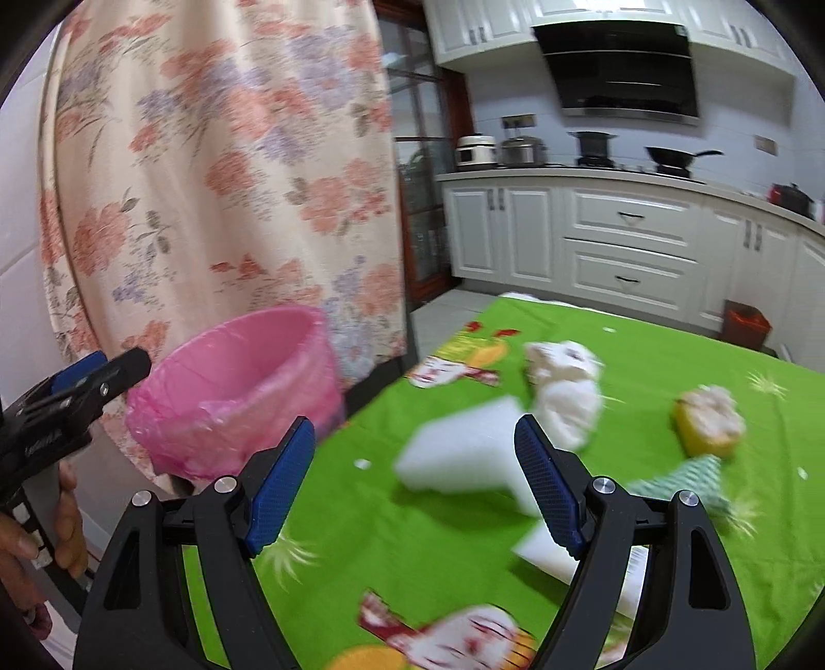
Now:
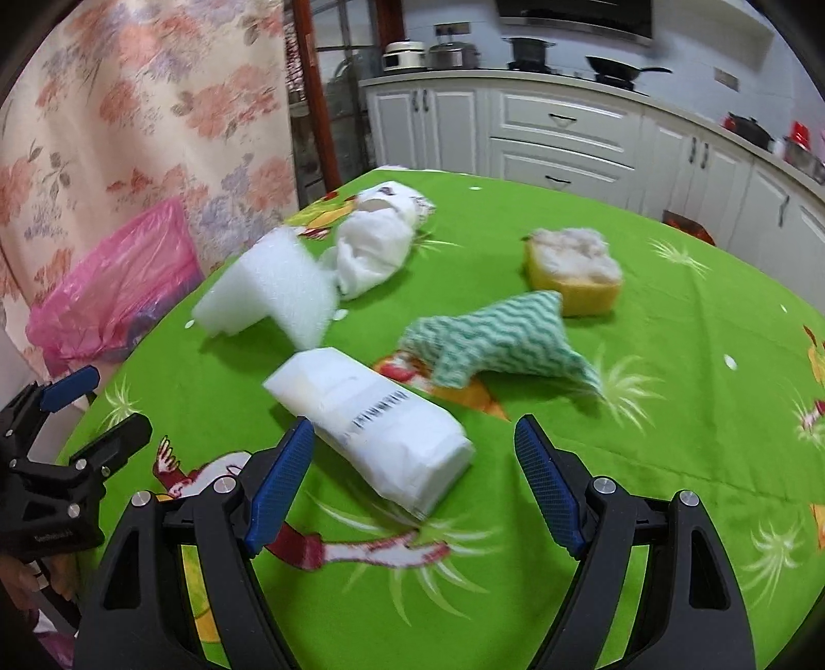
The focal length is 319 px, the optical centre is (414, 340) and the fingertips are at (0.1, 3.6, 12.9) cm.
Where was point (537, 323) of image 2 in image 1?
[711, 485]
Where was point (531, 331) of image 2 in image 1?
[709, 492]
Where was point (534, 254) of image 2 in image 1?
[688, 417]
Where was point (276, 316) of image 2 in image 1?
[512, 487]
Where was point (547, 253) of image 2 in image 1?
[698, 416]
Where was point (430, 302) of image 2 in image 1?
[622, 464]
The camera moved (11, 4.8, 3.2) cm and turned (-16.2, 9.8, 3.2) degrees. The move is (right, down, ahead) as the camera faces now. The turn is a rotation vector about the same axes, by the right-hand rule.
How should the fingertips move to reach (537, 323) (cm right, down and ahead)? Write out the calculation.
Same point in image 1: (711, 485)
Lens distortion: too large to triangulate
Estimated depth ≈ 13.4 cm
Right of the camera ≈ 5.4 cm
Down from the camera ≈ -0.8 cm
From the fingertips = (right, down, depth) - fingertips = (5.4, -0.8, 13.4) - (0.1, 3.6, 12.9) = (5.3, -4.4, 0.5) cm
If I closed now, would that point be between the fingertips? no
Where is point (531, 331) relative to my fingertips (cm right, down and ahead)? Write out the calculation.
Same point in image 1: (709, 492)
Lens distortion: too large to triangulate
Estimated depth ≈ 13.2 cm
Right of the camera ≈ 5.1 cm
Down from the camera ≈ -0.4 cm
From the fingertips = (right, down, depth) - fingertips = (5.1, -0.4, 13.2) - (0.1, 3.6, 12.9) = (5.0, -4.0, 0.3) cm
If I closed now, would that point be between the fingertips? no
